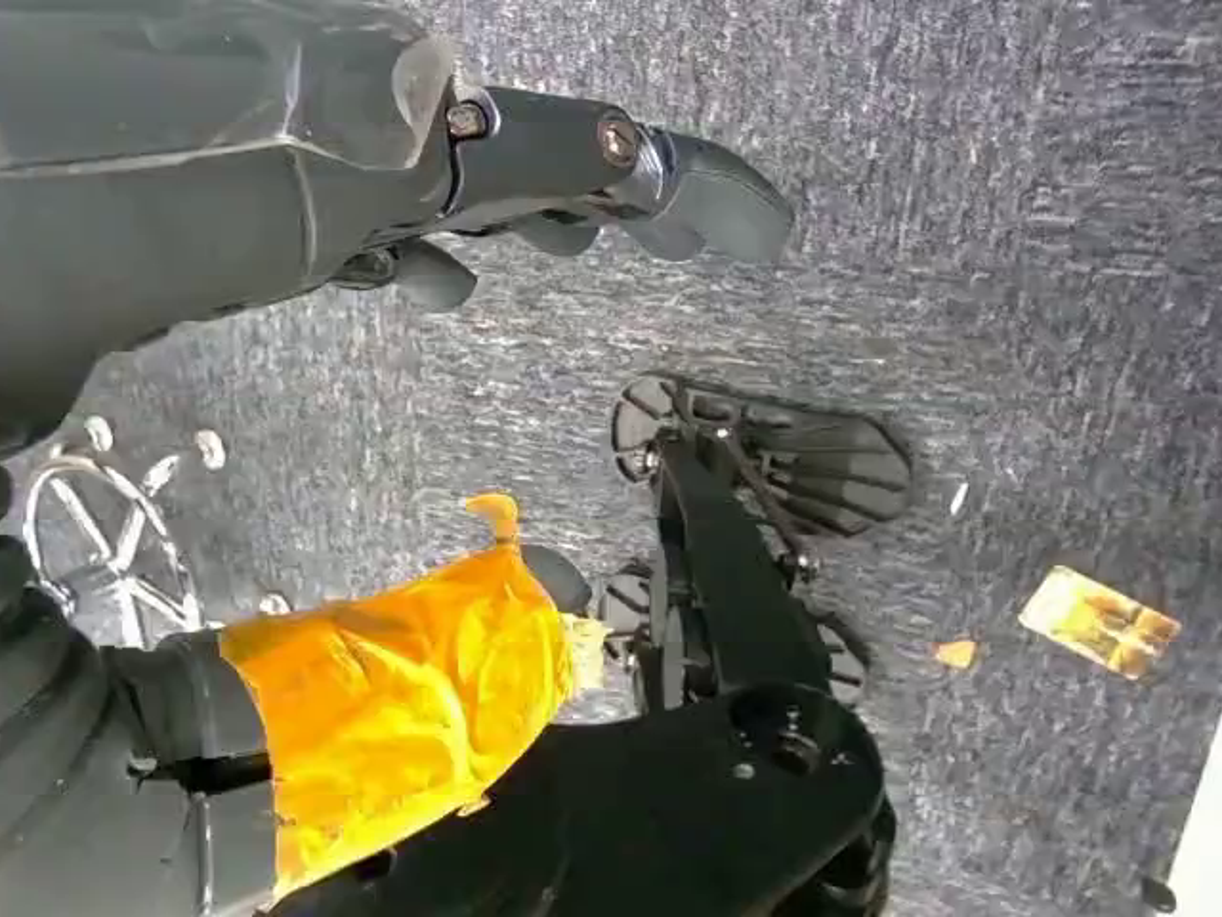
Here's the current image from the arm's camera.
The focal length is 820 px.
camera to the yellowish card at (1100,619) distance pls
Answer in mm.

579 mm

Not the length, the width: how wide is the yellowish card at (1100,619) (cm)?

5.4 cm

